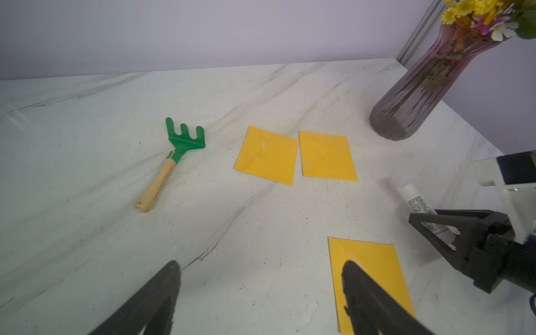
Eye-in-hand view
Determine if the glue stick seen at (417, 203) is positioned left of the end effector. No
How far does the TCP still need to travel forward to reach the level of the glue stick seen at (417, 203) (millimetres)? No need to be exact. 178 millimeters
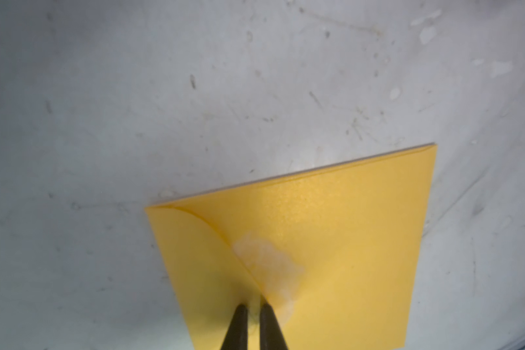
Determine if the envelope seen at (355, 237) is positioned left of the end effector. No
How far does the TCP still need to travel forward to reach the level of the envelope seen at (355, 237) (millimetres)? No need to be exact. 13 millimeters
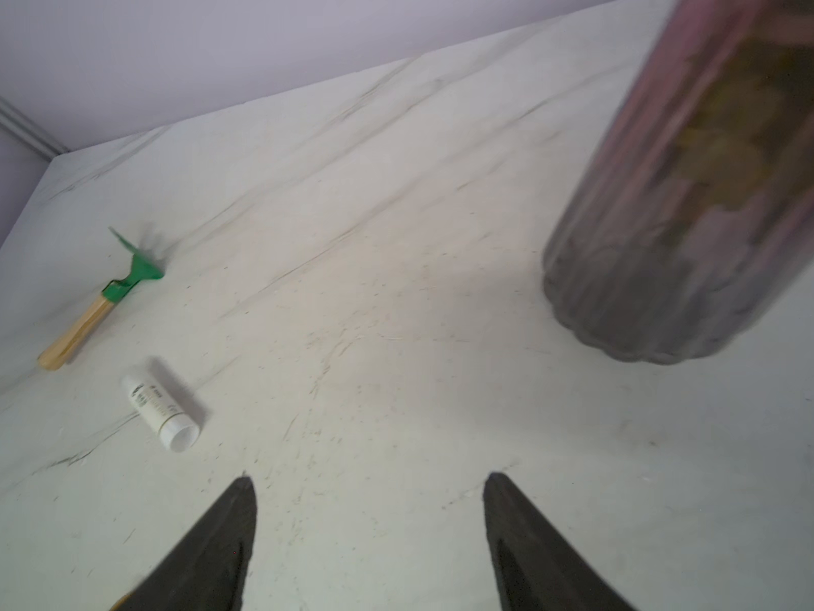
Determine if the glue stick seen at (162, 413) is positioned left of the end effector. Yes
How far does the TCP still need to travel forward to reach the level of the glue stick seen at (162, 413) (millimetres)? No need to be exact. 153 millimeters
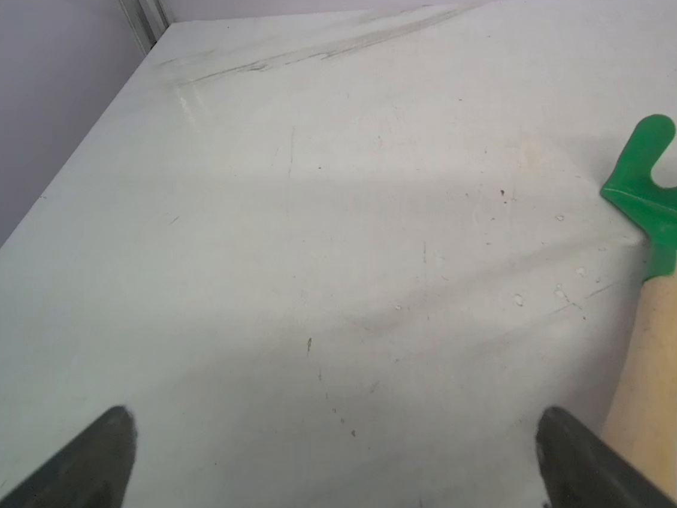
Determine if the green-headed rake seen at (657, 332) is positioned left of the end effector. No
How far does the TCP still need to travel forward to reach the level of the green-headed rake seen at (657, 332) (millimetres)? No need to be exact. 48 millimeters
